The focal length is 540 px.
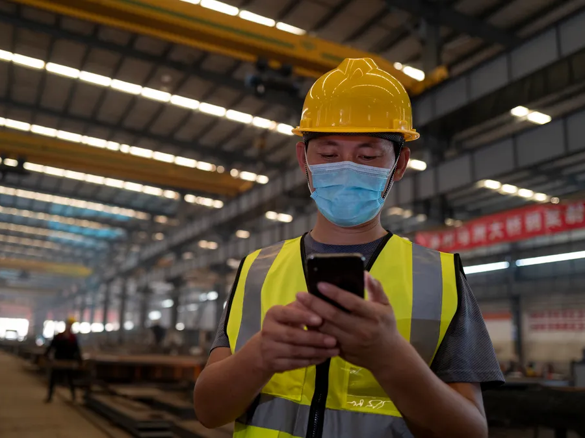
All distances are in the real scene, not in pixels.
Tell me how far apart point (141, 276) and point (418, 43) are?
89.3ft

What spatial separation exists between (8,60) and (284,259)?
1674cm

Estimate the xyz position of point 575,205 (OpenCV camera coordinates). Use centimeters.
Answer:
(658, -32, 1312)

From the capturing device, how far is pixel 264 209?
19.1 meters

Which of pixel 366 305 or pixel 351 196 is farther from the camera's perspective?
pixel 351 196

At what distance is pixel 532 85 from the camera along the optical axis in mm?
11053

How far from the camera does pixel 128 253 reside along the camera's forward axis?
34.5m

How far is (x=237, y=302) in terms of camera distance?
60.1 inches

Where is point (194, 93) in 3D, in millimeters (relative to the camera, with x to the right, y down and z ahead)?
(-3150, -4007, 17066)

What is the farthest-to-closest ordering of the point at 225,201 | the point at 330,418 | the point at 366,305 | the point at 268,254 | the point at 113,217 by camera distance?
the point at 113,217 → the point at 225,201 → the point at 268,254 → the point at 330,418 → the point at 366,305

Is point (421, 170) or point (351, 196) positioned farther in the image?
point (421, 170)

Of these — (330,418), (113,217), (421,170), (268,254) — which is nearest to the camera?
(330,418)

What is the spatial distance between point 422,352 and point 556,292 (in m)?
27.3

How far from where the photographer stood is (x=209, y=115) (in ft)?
60.4

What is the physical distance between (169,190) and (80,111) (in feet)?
21.2

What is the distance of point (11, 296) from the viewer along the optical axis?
222ft

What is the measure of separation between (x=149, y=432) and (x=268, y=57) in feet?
26.9

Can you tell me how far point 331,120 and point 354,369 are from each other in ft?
2.15

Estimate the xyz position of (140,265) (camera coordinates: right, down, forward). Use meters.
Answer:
(-9.24, 2.80, 32.13)

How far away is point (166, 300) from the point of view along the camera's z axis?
148ft

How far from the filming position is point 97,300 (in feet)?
172

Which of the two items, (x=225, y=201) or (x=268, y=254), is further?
(x=225, y=201)

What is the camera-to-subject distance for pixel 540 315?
26710 mm
